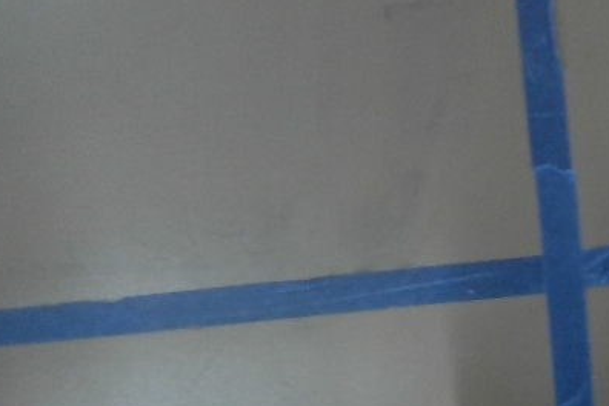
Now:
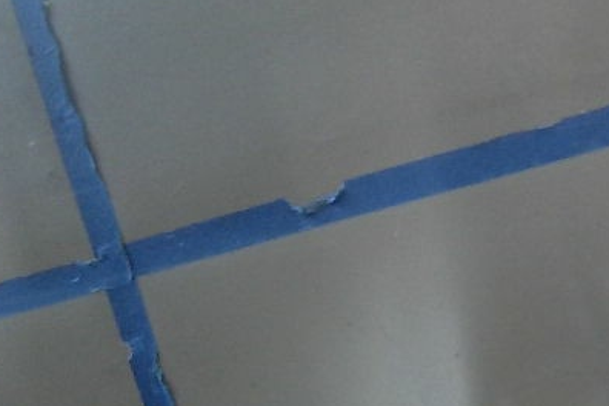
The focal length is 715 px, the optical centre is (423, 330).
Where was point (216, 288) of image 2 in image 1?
out of view
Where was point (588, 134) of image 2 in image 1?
[148, 315]
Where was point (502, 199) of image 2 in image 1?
[64, 361]
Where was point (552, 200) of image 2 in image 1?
[112, 370]
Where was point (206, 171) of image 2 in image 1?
out of view
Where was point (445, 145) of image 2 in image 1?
[13, 301]
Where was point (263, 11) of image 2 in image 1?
out of view
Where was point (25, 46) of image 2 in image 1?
out of view
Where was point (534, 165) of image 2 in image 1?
[97, 334]
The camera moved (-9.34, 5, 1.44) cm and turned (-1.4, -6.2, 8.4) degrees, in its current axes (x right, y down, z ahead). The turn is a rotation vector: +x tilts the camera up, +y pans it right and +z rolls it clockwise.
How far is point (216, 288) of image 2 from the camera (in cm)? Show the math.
Match in image 1: out of view, so can't triangulate
Depth ≈ 19.9 cm
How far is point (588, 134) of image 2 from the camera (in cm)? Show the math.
Match in image 1: (148, 315)
Lens distortion: small
Corrected for the turn = (148, 315) rotated by (1.4, 6.2, -8.4) degrees = (233, 332)
Shift in x = 233 − 588 = -355 px
Pixels from centre = 233 − 423 = -190 px
Depth = (focal length × move right − pixels from centre × move ahead) / shift = (715 × (-9.34) − (-190) × 1.44) / (-355) = (-6678.1 − (-273.6)) / (-355) = -6404.5 / (-355) = 18.0 cm
